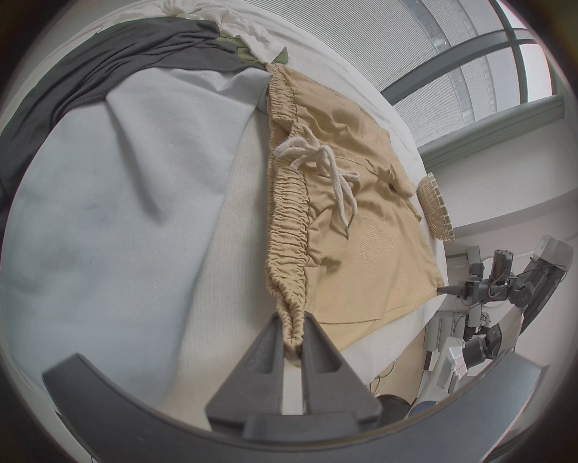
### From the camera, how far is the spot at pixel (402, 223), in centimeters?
approx. 28.5 centimeters

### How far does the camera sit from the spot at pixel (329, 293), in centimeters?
approx. 14.3 centimeters

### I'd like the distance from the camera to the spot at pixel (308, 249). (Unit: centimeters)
approx. 11.2 centimeters

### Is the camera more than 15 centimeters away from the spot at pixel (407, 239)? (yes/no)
yes

